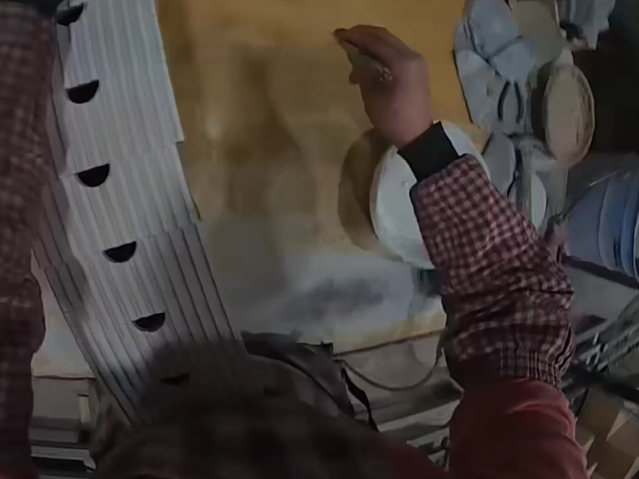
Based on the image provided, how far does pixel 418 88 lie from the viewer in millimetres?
317

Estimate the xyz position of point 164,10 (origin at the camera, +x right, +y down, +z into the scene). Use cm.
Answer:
(-18.8, -26.8, 40.5)

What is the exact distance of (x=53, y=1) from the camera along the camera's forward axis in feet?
0.669

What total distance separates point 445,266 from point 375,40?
20.8cm

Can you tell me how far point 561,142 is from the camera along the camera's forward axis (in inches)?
24.65

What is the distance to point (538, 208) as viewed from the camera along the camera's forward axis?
70.5 cm

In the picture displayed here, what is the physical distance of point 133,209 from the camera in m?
0.286

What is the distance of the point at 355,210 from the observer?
558 millimetres

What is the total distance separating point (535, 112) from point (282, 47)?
0.454 meters

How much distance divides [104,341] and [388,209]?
14.63 inches

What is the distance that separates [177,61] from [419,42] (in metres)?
0.336

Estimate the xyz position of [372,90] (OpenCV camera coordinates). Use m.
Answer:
(0.045, -0.123, 0.321)

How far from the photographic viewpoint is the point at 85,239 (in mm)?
279

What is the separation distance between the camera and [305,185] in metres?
0.519

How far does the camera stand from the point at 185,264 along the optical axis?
12.27 inches

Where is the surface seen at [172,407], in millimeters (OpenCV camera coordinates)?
(-132, 160, 338)

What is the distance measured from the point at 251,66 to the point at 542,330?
1.387 ft

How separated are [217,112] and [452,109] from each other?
1.132ft

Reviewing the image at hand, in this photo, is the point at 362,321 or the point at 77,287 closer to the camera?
the point at 77,287
